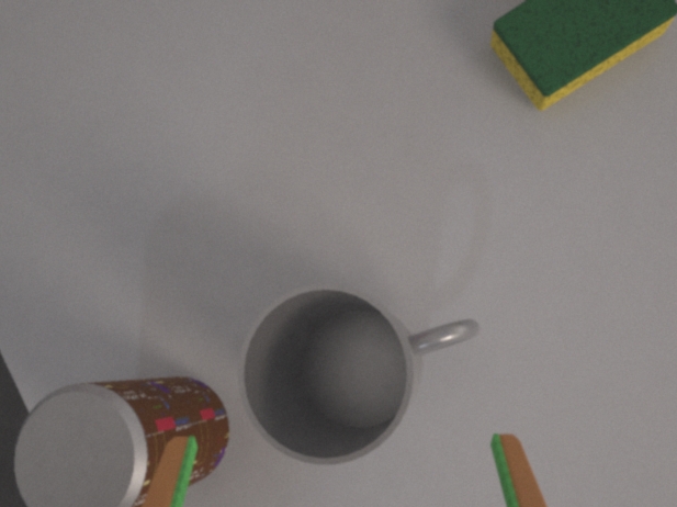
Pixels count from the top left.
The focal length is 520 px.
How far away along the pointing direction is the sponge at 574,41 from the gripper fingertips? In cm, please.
Approximately 27.7 centimetres.

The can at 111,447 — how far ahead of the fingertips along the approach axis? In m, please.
The can at 111,447: 0.079 metres.

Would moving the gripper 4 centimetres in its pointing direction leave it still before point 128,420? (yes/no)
Yes.

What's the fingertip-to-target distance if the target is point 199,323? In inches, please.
It's 10.7 inches.

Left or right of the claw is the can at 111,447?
Should be left.

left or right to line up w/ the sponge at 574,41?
I'm going with right.

